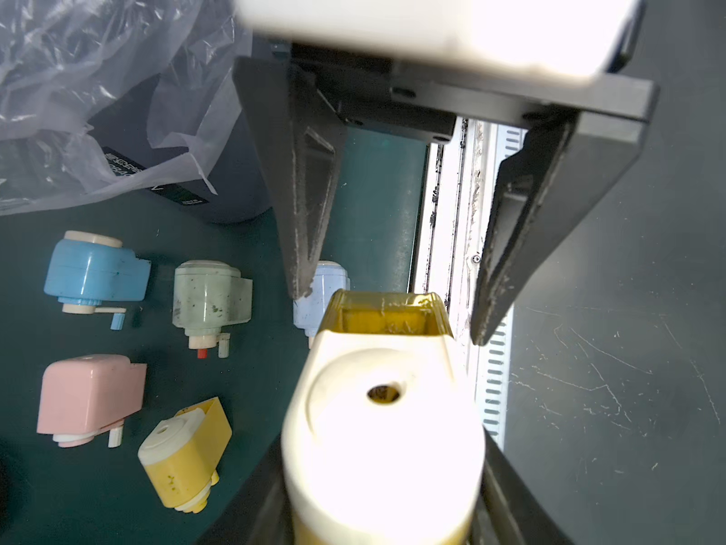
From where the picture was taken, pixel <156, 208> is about 41.4 centimeters away.
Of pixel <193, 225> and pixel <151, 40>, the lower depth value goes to pixel <151, 40>.
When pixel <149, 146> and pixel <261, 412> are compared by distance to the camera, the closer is pixel <149, 146>.
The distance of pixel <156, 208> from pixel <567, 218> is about 47.0 centimeters.
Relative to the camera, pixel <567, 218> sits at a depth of 8.4 centimeters.
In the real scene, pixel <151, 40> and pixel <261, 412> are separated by 35.3 centimeters, point to point.
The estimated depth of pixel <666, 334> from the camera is 36.1 centimeters.
